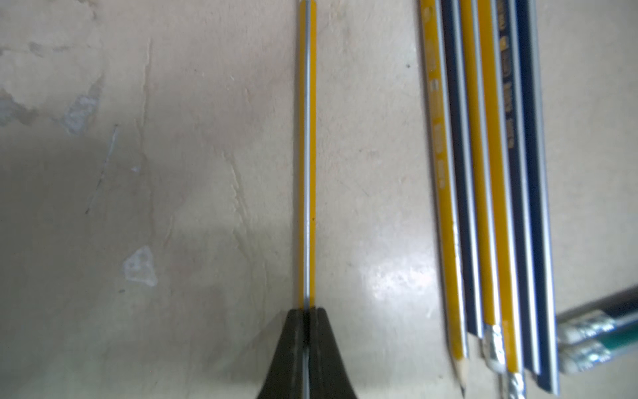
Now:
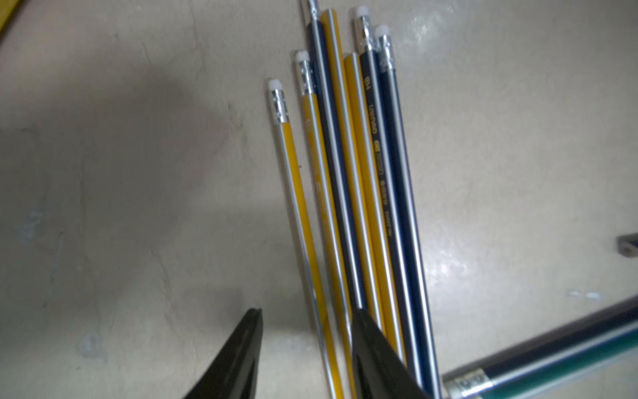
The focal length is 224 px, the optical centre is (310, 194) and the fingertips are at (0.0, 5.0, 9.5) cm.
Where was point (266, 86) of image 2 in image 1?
out of view
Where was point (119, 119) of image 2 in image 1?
out of view
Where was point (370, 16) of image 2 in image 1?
out of view
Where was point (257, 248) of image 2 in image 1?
[351, 157]
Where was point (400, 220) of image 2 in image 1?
[525, 130]
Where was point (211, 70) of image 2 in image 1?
out of view
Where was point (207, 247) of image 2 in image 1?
[292, 153]
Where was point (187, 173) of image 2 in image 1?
[275, 64]
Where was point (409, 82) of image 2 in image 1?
out of view
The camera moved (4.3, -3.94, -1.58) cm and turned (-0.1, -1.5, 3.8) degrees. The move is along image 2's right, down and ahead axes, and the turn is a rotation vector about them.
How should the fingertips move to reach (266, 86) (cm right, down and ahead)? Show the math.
In image 1: out of view, so can't triangulate
Depth ≈ 10.0 cm
Right of the camera ≈ -1.9 cm
Down from the camera ≈ -4.5 cm
From the fingertips = (right, down, depth) - fingertips = (-1.9, -4.5, 10.0) - (0.0, 5.0, 9.5) = (-1.9, -9.5, 0.5) cm
Between the fingers? no
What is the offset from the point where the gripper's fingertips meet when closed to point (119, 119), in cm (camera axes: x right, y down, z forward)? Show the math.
In image 1: out of view, so can't triangulate
Depth ≈ 10.4 cm
Right of the camera ≈ -8.9 cm
Down from the camera ≈ -3.2 cm
From the fingertips = (right, down, depth) - fingertips = (-8.9, -3.2, 10.4) - (0.0, 5.0, 9.5) = (-8.9, -8.2, 0.9) cm
Between the fingers? no
